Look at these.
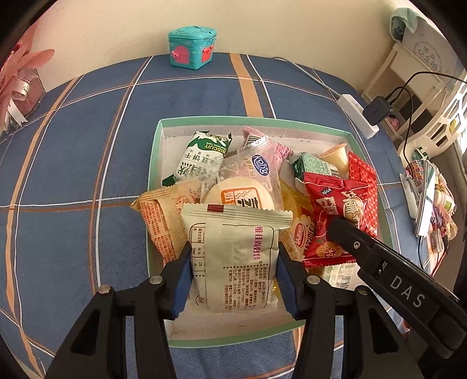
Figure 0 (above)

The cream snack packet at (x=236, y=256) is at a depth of 0.099m.
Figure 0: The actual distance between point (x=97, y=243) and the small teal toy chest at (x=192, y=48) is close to 0.343m.
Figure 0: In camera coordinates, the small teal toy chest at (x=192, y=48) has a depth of 0.235m.
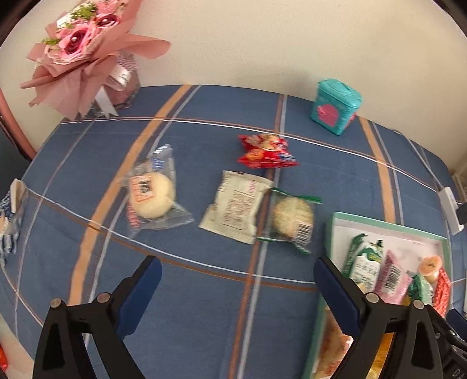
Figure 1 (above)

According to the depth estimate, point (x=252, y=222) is 0.215m from the camera.
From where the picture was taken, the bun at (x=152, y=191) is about 0.195m away.
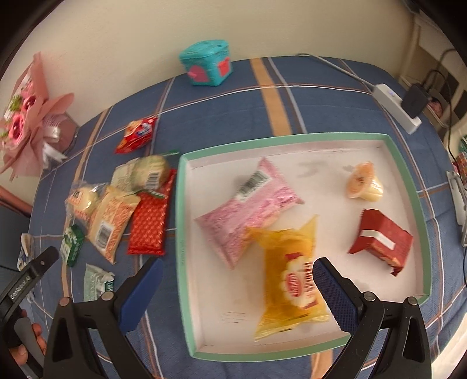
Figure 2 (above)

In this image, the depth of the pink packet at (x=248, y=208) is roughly 0.159m.
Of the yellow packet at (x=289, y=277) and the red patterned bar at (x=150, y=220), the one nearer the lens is the yellow packet.
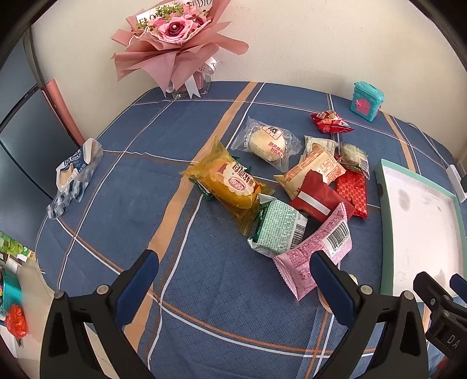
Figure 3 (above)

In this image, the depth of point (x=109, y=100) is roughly 0.680m.
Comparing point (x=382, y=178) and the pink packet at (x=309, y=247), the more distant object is point (x=382, y=178).
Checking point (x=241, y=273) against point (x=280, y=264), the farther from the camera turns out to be point (x=241, y=273).
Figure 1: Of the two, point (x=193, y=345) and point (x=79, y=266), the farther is point (x=79, y=266).
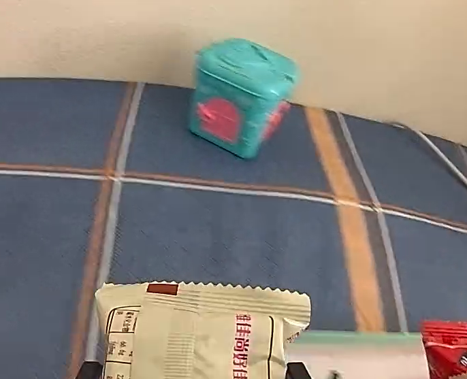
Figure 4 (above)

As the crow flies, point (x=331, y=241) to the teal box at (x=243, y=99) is 0.140m.
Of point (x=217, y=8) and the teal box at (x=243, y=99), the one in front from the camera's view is the teal box at (x=243, y=99).
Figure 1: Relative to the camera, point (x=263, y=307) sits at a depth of 0.174m.
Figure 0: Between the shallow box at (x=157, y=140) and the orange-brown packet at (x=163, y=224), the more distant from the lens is the shallow box.
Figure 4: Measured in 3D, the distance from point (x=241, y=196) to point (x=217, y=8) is 0.204m.
